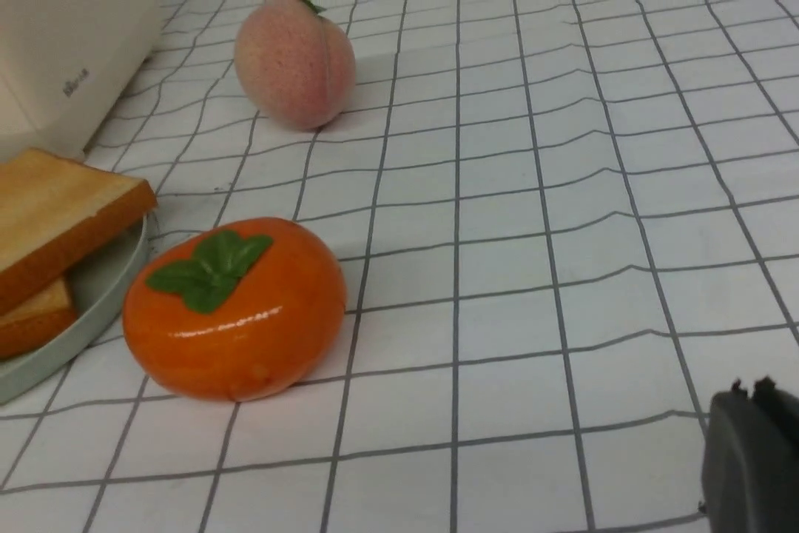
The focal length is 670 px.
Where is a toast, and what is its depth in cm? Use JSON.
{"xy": [41, 319], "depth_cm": 32.0}
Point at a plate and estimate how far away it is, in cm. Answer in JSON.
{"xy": [100, 278], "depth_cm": 36.0}
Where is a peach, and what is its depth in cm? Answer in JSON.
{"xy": [294, 56], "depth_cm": 40.5}
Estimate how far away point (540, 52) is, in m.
0.482
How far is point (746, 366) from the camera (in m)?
0.259
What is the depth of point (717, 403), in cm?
10.4
